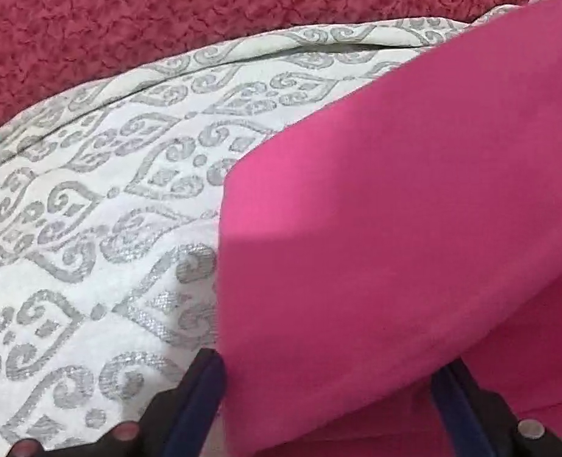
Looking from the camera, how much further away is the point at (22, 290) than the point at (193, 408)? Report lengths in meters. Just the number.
0.108
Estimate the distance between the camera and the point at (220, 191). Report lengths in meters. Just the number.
0.231
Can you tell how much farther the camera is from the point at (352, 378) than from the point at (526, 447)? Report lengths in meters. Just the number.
0.031
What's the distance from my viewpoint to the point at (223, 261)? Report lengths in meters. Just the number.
0.144
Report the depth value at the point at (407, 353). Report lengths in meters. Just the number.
0.083
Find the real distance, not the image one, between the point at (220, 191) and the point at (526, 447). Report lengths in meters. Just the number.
0.208
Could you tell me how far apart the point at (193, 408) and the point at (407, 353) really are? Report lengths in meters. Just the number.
0.055
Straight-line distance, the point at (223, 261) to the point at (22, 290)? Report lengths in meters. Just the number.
0.152
